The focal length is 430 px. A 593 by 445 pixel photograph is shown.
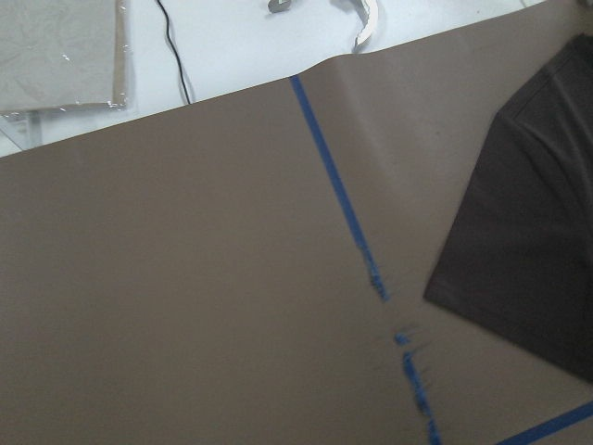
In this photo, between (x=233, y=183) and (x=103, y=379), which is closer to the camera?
(x=103, y=379)

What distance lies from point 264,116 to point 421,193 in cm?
18.0

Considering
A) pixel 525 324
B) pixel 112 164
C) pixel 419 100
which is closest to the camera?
pixel 525 324

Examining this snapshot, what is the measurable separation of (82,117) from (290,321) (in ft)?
1.26

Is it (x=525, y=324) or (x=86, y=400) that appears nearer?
(x=86, y=400)

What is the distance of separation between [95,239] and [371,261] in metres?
0.26

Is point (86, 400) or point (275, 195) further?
point (275, 195)

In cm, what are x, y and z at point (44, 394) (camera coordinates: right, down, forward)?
(-21.1, 14.2, 35.9)

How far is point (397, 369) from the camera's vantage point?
37.6cm

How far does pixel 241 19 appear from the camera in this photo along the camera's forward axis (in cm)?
62.1

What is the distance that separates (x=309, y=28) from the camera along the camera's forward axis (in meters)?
0.62

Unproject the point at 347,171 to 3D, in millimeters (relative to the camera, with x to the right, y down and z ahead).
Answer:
(52, -54, 436)

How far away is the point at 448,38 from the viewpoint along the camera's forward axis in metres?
0.49

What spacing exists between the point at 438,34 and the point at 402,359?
14.30 inches

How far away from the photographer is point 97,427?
1.156 ft

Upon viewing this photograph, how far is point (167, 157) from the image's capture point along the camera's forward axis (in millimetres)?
433

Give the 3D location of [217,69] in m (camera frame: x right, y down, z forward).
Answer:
(-0.109, -0.213, 0.589)

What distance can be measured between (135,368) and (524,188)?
0.41 m

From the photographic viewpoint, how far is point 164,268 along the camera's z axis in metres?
0.40

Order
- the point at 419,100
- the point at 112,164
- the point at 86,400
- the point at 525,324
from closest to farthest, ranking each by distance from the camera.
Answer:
the point at 86,400, the point at 525,324, the point at 112,164, the point at 419,100

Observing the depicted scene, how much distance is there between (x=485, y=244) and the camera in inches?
16.43

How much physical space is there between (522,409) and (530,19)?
43.4cm

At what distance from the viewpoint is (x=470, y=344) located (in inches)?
15.20
